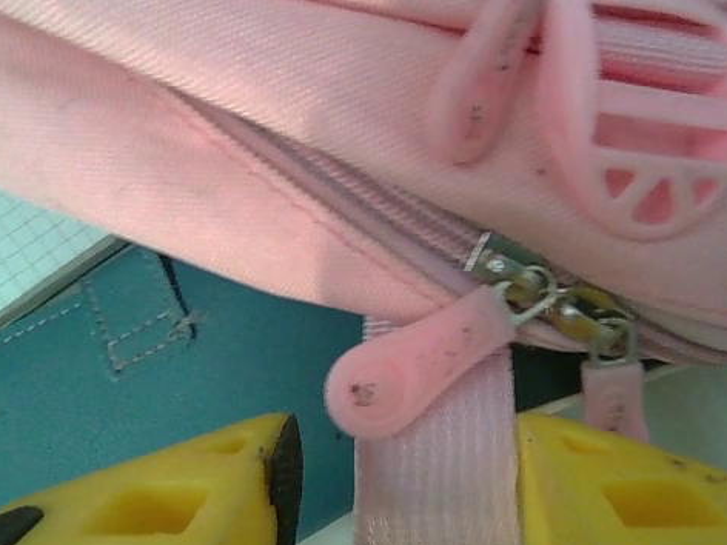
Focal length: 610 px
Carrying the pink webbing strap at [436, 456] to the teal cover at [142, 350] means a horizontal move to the left in the frame.
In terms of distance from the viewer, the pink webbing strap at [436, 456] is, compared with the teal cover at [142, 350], closer.
